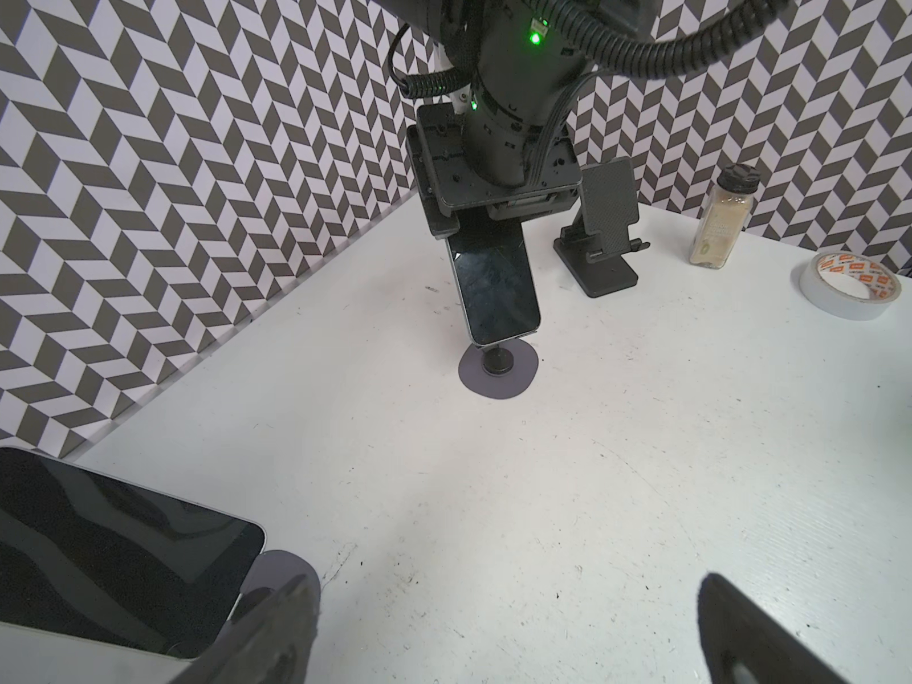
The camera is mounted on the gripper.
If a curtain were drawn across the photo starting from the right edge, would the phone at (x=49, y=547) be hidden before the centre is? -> no
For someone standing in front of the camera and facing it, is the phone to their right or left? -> right
